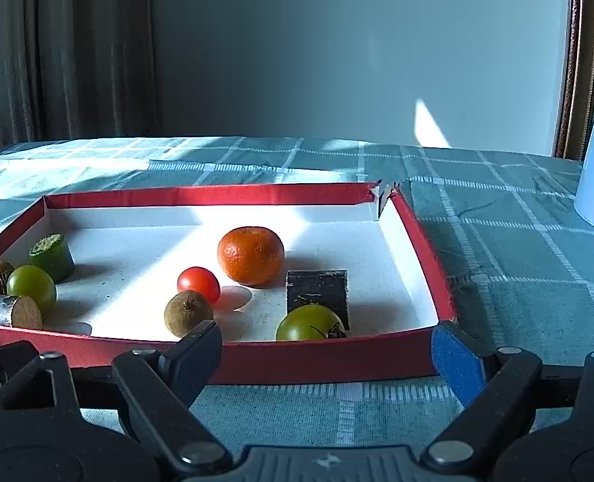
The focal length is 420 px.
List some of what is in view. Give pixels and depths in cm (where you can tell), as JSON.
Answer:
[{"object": "shallow red box", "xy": [321, 362], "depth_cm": 19.8}, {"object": "checked teal tablecloth", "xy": [586, 302], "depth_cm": 25.4}, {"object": "longan", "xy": [188, 313]}, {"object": "red cherry tomato", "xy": [199, 283], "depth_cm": 25.7}, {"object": "green tomato", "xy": [310, 324], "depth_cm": 20.9}]

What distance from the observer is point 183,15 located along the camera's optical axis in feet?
3.88

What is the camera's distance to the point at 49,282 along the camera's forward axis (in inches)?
9.77

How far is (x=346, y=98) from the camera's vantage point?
1107mm

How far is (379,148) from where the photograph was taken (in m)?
0.61

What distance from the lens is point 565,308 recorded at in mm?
252

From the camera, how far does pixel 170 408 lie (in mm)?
70

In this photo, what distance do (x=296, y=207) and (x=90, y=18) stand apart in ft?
3.71

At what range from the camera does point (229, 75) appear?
1215mm

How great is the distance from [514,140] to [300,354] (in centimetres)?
98.6

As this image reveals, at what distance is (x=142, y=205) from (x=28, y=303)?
160 mm

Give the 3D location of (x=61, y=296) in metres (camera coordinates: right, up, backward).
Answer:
(-0.169, -0.041, -0.270)

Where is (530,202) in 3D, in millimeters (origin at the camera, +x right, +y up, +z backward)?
(262, 43, -428)

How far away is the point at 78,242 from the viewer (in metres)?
0.34

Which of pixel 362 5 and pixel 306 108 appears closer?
pixel 362 5

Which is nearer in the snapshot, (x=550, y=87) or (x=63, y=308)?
(x=63, y=308)

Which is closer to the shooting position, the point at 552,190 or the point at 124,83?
the point at 552,190

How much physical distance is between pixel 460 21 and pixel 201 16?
2.522 ft
